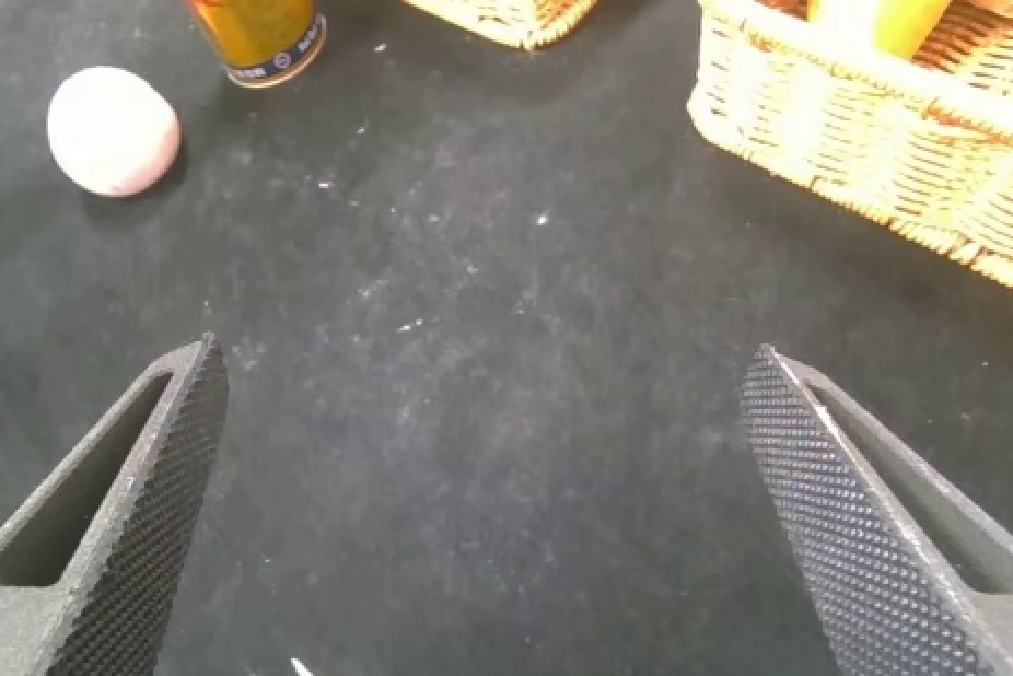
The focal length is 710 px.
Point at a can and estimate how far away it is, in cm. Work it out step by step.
Location: (276, 40)
Edges: (213, 43), (320, 43)
Span in pixels = 320 − 213 = 107 px
Real span ≈ 5.8 cm
Depth = focal length × real span ÷ span in pixels = 710 × 5.8 ÷ 107 = 38.5 cm
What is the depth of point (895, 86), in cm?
21.7
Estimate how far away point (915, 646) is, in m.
0.081
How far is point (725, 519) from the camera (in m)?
0.245
